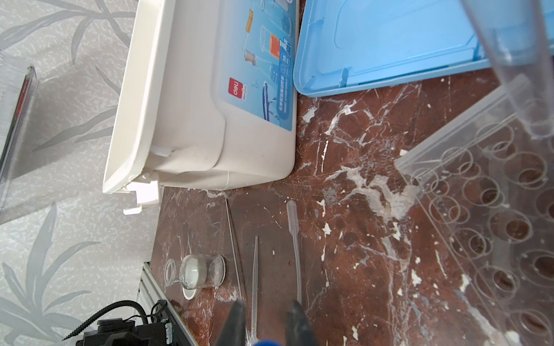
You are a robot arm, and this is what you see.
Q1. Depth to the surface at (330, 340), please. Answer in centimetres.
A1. 22.2 cm

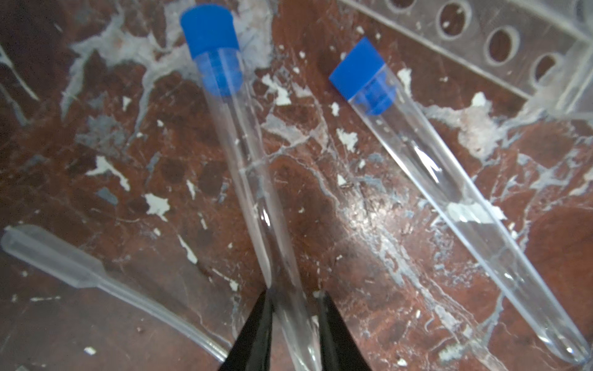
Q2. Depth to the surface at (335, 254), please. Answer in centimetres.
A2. 9.2 cm

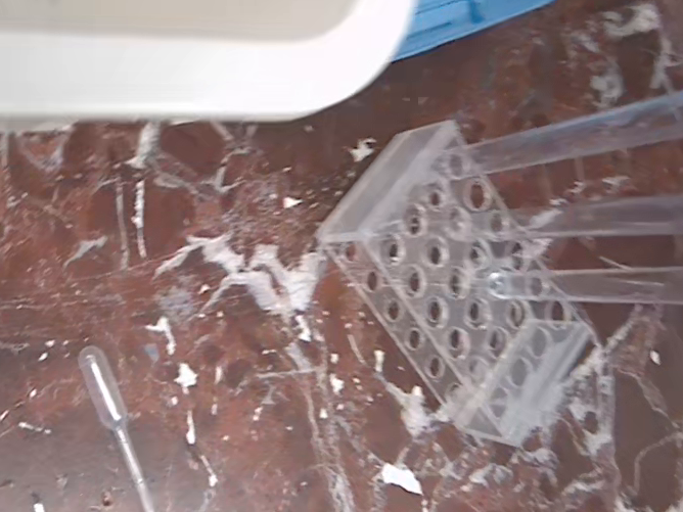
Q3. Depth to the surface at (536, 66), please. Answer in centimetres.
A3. 45.1 cm

